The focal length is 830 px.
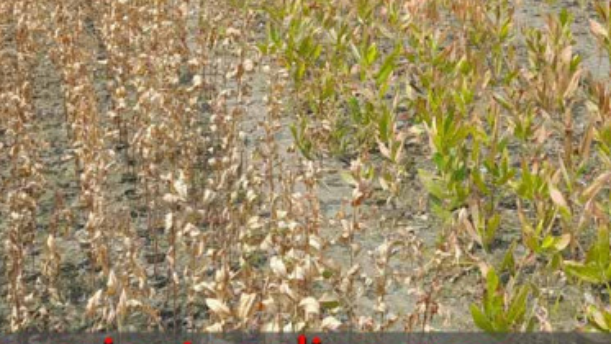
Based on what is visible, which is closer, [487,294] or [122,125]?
[487,294]

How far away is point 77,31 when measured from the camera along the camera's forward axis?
18.3 feet

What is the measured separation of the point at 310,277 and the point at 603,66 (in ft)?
12.4

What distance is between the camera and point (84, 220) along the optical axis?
12.9 feet

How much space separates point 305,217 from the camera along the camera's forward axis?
297cm

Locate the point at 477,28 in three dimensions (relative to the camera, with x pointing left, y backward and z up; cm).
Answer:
(-106, -518, 89)

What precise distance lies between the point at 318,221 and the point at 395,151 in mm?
995

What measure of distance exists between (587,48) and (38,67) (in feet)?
12.7

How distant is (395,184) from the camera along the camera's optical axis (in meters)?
3.72

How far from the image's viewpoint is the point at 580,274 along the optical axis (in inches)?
118

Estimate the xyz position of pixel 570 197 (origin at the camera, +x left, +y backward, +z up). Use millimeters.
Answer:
(-1106, -3543, -104)

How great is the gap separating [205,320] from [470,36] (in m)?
2.91

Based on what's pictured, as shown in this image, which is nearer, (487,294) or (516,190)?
(487,294)

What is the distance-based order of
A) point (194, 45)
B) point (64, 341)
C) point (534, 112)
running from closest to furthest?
point (64, 341) → point (534, 112) → point (194, 45)

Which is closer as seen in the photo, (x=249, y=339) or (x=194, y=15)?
(x=249, y=339)

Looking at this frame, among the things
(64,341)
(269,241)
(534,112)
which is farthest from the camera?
(534,112)

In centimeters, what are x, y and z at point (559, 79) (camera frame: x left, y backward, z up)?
(-124, -413, 46)

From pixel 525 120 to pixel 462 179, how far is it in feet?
1.92

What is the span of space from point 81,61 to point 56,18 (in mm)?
1129

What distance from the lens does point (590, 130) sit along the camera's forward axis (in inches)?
137

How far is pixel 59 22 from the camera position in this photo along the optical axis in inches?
224

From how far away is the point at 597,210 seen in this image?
311 centimetres

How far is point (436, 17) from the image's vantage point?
532 centimetres
